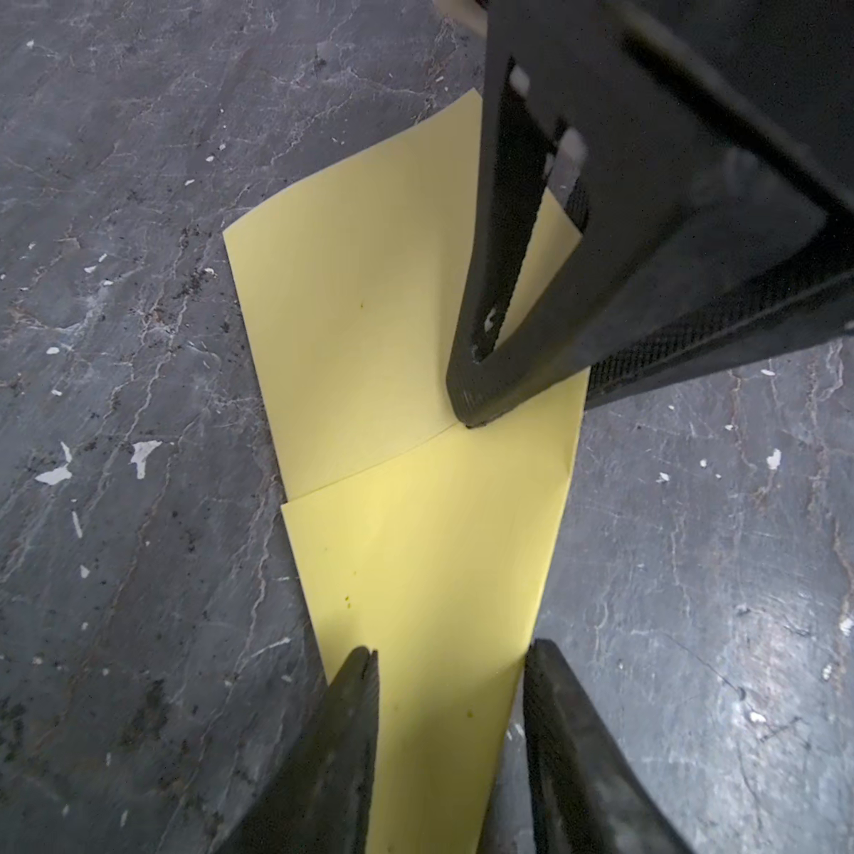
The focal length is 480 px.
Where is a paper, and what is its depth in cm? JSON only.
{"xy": [421, 514], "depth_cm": 12.7}
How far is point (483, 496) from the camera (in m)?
0.13
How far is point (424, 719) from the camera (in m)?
0.11
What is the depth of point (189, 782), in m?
0.10
